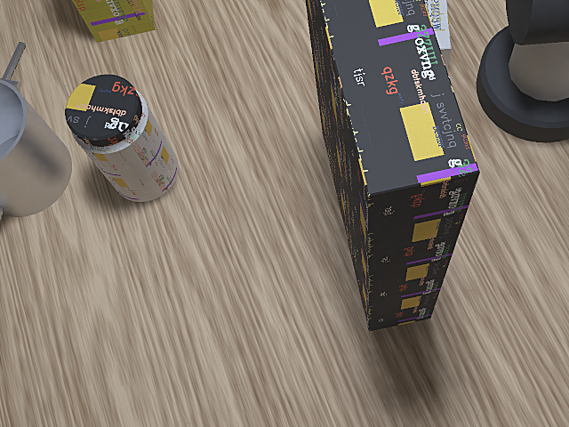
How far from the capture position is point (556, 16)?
498mm

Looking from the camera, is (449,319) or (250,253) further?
(250,253)

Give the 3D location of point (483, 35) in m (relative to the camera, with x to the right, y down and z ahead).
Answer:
(0.193, -0.173, 0.693)

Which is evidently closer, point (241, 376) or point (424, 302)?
point (424, 302)

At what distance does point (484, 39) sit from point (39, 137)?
1.395 feet

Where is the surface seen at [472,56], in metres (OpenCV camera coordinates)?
(0.181, -0.151, 0.685)

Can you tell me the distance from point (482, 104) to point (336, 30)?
0.329 meters

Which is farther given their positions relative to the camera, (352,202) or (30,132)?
(30,132)

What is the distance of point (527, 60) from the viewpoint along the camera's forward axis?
1.933ft

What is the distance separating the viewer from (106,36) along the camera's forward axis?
2.408 ft

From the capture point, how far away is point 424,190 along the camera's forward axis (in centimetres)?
33.7

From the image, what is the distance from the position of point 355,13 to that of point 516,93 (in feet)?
1.010

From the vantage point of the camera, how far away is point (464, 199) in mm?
357

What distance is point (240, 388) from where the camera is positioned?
1.945ft

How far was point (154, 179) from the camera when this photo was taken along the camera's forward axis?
0.630m

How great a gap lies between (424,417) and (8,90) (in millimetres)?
448

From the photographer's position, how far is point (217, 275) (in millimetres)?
632
